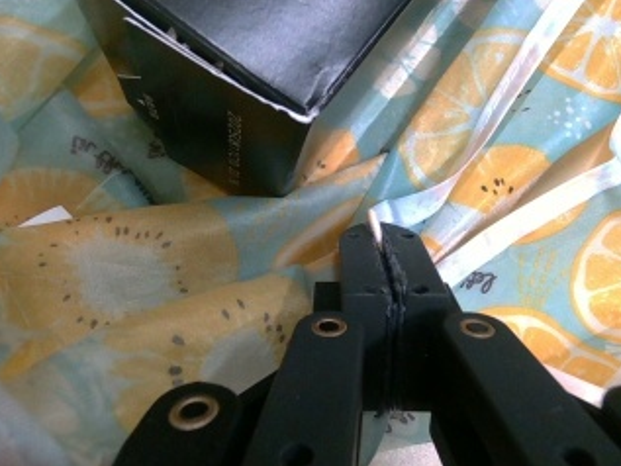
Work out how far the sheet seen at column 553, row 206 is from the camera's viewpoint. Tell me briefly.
Roughly 124 mm from the viewpoint.
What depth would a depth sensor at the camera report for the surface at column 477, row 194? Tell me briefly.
106 mm.
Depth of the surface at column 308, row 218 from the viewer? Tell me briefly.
Close to 96 mm.
